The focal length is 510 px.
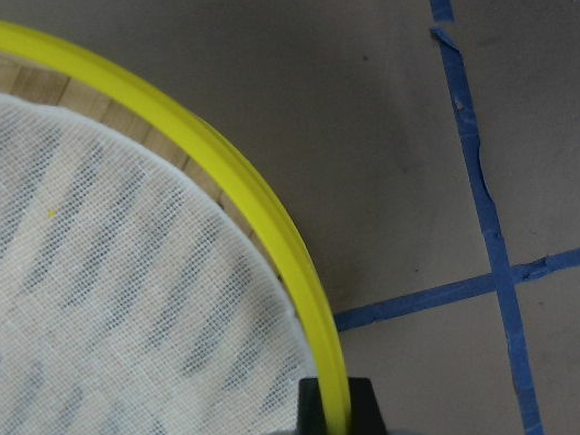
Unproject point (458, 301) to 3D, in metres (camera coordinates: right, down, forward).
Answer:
(0.088, 0.044, 0.263)

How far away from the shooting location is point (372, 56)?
0.25 metres

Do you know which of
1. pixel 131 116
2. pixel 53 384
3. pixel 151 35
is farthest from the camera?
pixel 151 35

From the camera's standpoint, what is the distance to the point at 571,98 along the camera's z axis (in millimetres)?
256

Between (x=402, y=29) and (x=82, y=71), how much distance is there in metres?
0.18

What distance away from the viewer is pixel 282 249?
12.5cm

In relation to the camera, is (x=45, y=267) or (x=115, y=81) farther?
(x=45, y=267)

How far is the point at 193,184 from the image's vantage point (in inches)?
5.96

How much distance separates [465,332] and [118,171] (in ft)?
0.64

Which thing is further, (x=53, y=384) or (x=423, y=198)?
(x=423, y=198)

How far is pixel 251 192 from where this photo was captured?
12.3 cm

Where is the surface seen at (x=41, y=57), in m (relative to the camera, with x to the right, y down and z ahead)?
(-0.058, -0.038, 0.120)

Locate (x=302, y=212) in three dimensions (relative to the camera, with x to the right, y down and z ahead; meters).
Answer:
(0.006, -0.003, 0.256)

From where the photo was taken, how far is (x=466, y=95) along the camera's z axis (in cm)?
25.4

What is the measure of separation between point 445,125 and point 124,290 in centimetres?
17.6

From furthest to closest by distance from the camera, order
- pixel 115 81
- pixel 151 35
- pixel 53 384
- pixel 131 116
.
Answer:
pixel 151 35
pixel 53 384
pixel 131 116
pixel 115 81

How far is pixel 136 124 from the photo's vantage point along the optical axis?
146 mm

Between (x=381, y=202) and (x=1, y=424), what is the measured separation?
0.18m

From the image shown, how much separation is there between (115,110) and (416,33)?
0.17 m

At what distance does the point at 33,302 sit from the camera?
16.4 centimetres

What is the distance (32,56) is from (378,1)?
18.0 cm

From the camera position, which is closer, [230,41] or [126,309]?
[126,309]

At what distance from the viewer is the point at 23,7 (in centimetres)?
24.5
